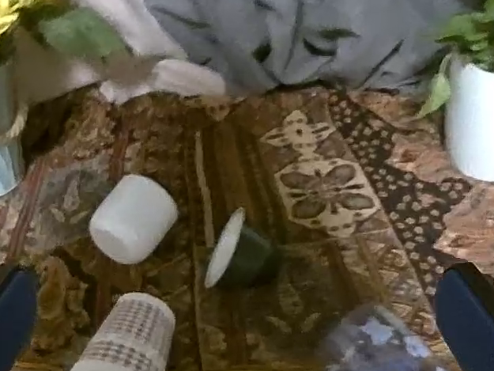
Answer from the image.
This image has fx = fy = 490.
nearer item, the dark green cup at <243, 251> vs the checked paper cup at <122, 364> = the checked paper cup
width of the plain white cup at <133, 217> in scene = 3.4 in
distance camera to the plain white cup at <133, 217> = 16.8 in
distance from the patterned brown rug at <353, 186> to the plain white cup at <133, 217> = 9.8 in
